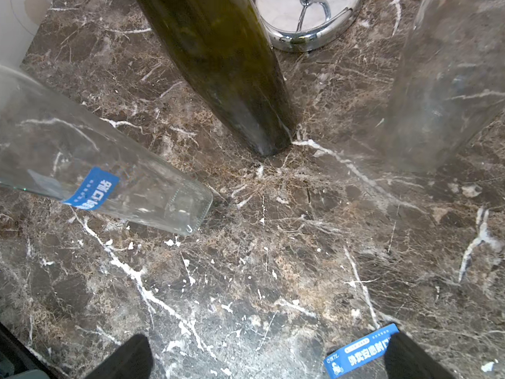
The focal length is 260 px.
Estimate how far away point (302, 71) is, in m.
0.33
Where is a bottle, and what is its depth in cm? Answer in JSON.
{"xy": [199, 11], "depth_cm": 14.8}
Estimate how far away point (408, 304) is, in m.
0.25
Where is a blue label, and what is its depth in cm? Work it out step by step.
Location: (100, 181)
Endpoints: (82, 182), (103, 201)
Size in pixels = √((103 - 82)² + (201 - 182)²) = 28 px
Actual size ≈ 1.9 cm
Depth = focal length · actual size / size in pixels = 260 · 1.9 / 28 = 17.6 cm
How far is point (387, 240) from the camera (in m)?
0.27
